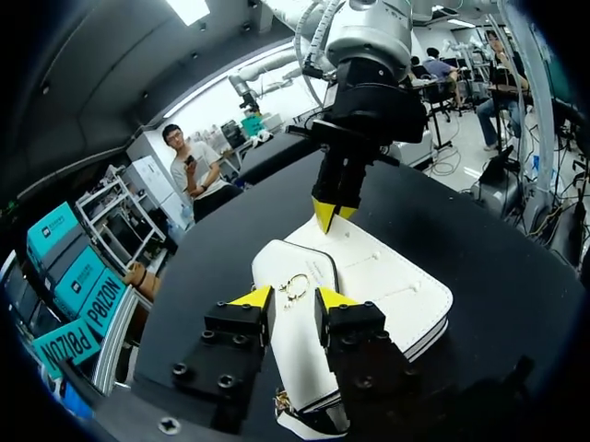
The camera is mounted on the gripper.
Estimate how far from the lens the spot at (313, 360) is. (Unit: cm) 10.0 centimeters.
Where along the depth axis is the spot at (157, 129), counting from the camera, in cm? 410.2 centimeters.
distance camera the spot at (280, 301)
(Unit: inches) 6.4 inches.
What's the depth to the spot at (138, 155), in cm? 373.1 centimeters.
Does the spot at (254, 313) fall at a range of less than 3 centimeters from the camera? No.
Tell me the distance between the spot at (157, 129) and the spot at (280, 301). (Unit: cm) 613.4 centimeters.
